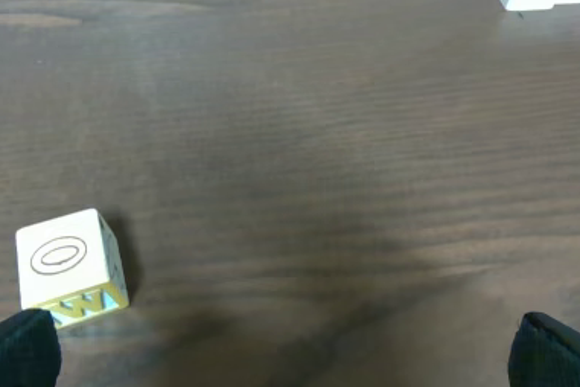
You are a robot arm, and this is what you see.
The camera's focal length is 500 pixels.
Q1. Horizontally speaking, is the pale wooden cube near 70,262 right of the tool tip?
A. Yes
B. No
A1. B.

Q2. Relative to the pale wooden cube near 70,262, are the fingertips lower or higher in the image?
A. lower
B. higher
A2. A.

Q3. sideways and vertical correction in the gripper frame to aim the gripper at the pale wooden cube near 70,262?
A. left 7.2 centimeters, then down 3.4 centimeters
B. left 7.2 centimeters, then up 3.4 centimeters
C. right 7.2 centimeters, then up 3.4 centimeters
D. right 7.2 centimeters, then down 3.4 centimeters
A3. A.

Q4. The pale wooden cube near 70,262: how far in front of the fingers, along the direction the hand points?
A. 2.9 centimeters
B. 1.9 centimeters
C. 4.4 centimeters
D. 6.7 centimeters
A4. D.

